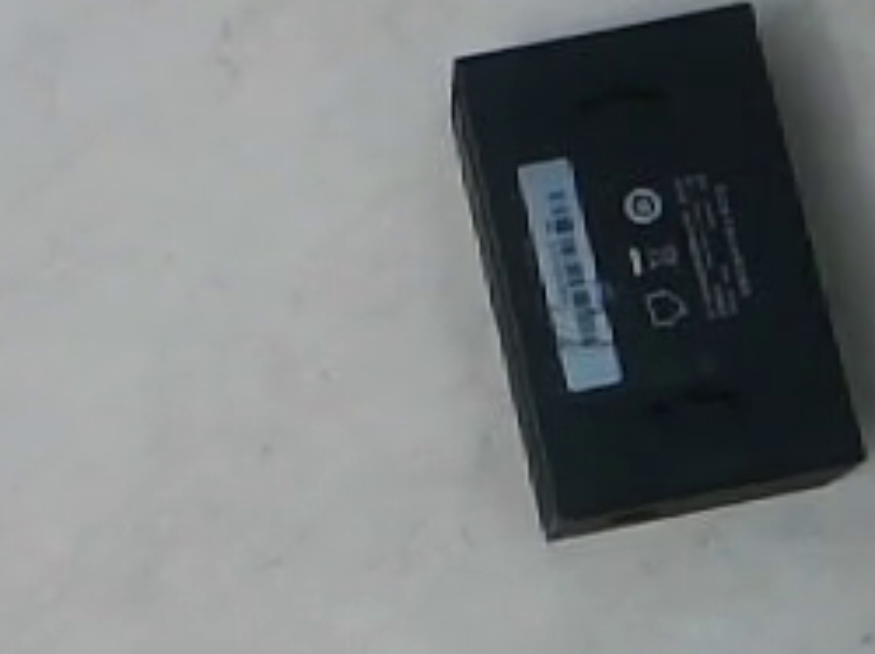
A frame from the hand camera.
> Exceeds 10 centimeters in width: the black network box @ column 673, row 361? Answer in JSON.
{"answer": false}
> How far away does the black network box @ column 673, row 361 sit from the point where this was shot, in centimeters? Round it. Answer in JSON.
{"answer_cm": 29}
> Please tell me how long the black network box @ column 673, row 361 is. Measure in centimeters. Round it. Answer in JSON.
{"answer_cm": 8}
